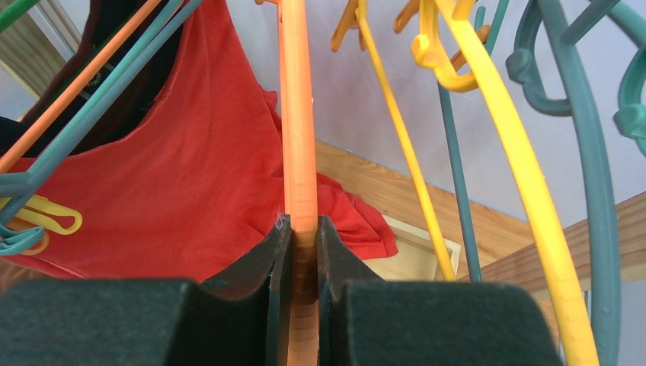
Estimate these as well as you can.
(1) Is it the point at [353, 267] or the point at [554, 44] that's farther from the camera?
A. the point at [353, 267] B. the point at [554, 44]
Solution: B.
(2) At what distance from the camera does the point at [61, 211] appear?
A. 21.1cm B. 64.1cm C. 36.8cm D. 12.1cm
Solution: A.
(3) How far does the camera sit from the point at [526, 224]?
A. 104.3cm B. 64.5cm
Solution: B.
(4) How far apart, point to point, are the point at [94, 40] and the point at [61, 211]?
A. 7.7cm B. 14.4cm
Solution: B.
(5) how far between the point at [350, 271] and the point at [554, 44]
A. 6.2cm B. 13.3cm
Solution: B.
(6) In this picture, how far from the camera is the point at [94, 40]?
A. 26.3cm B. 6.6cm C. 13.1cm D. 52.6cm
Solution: A.
